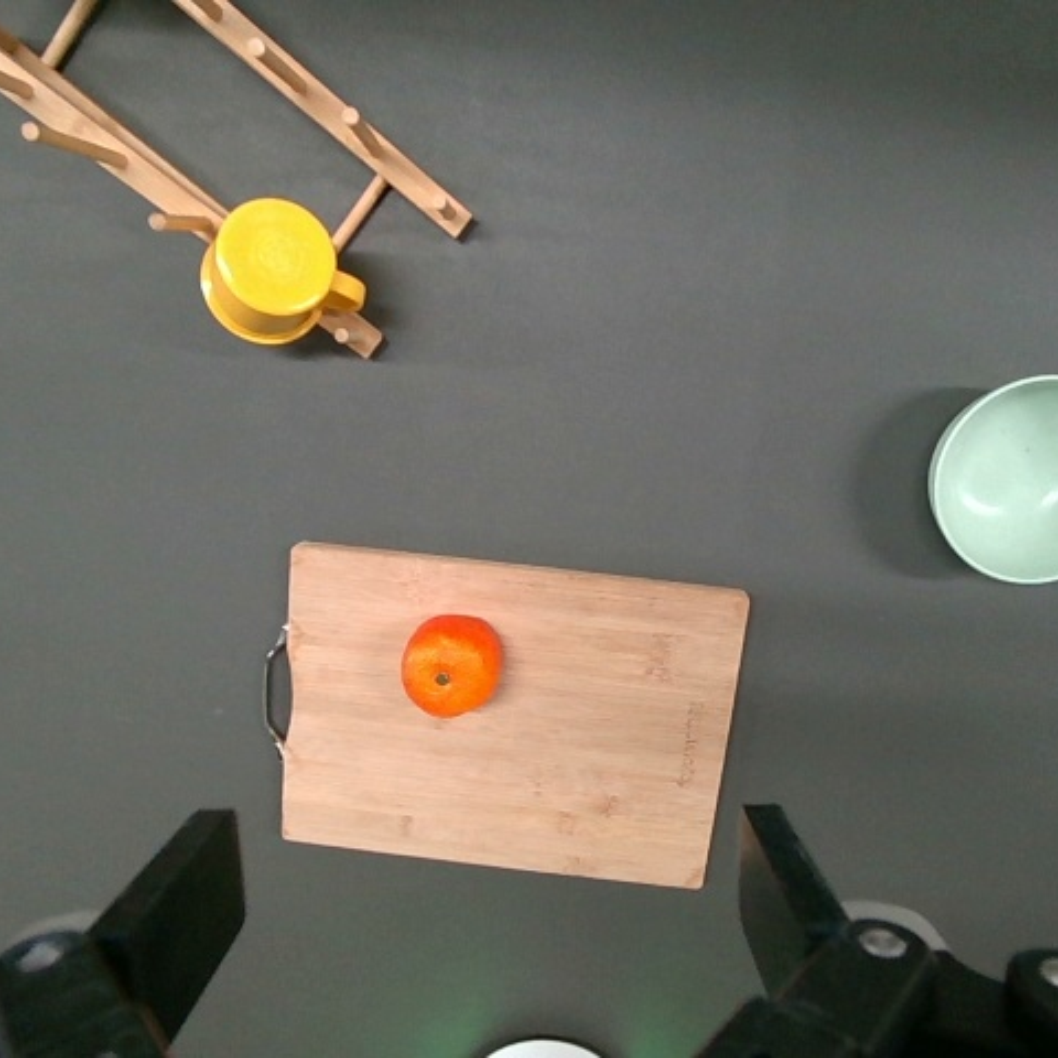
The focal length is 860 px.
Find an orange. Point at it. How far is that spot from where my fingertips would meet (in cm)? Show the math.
Where the fingertips would meet: pixel (493, 861), depth ≈ 16.4 cm
Orange: pixel (455, 666), depth ≈ 57.0 cm
Ahead = object depth - fingertip depth = 57.0 - 16.4 = 40.6 cm
Right of the fingertips ≈ -5.1 cm
Down from the fingertips ≈ 2.3 cm
Distance = sqrt(ahead^2 + right^2 + down^2) = sqrt(40.6^2 + (-5.1)^2 + 2.3^2) = 41.0 cm
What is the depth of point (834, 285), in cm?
57.1
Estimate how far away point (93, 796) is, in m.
0.677
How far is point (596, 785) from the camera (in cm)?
64.3
